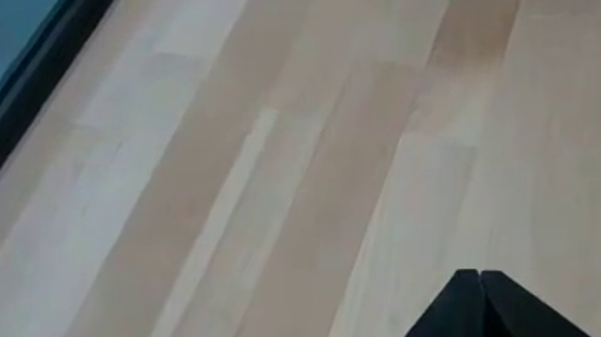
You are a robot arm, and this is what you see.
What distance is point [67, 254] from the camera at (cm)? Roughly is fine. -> 36 cm
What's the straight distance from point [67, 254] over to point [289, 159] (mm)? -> 139 mm
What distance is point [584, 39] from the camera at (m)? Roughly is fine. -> 0.35 m
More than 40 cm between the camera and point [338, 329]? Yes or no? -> No
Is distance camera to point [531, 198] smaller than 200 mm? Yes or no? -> No
